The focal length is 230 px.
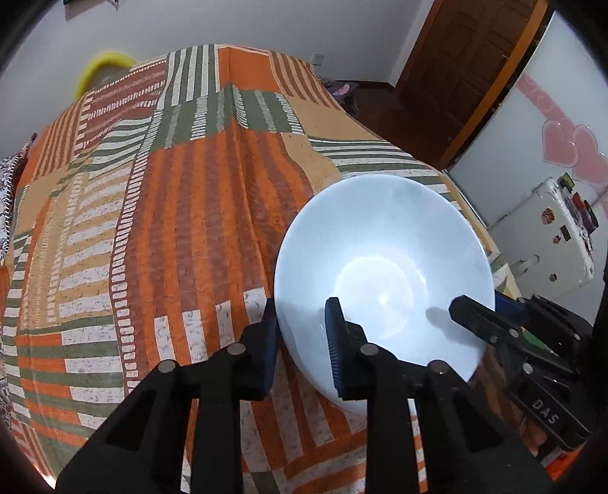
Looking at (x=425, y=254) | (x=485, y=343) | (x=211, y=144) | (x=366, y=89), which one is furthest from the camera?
(x=366, y=89)

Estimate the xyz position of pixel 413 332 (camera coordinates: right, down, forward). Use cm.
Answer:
(7.3, 5.9, 13.9)

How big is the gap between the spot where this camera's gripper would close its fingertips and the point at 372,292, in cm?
5.1

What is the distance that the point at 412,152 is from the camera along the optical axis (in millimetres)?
1329

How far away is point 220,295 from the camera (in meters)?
0.132

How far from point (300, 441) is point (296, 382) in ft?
0.129

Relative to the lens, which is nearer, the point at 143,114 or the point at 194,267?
the point at 194,267

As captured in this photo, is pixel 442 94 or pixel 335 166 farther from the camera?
pixel 442 94

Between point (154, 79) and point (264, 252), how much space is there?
1.349ft

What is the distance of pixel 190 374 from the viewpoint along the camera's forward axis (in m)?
0.063

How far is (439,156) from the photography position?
1.363 meters

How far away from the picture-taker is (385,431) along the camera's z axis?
42 millimetres

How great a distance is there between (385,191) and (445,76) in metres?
1.879

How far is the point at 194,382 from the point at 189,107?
12.76 inches

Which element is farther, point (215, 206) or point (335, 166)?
point (335, 166)

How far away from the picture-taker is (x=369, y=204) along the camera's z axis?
0.151m

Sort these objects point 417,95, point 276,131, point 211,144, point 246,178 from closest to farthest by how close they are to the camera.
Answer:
point 246,178
point 211,144
point 276,131
point 417,95

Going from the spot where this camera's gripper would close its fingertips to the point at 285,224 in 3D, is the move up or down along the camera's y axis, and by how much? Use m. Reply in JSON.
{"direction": "up", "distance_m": 0.050}

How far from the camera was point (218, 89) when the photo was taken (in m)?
0.272

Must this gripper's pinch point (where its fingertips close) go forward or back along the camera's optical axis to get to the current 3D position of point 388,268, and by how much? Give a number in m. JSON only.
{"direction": "forward", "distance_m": 0.029}

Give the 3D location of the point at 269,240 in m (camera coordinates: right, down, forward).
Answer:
(-0.023, -0.003, 0.149)

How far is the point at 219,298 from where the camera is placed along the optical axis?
132mm

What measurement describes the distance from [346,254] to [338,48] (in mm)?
1702

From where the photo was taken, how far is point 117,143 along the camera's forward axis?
0.208 metres

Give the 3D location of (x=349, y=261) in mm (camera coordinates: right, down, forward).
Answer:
(30, 11, 156)

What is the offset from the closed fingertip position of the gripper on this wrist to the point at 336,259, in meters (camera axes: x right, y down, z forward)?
(0.021, -0.026, 0.020)

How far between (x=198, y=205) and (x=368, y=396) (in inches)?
6.50
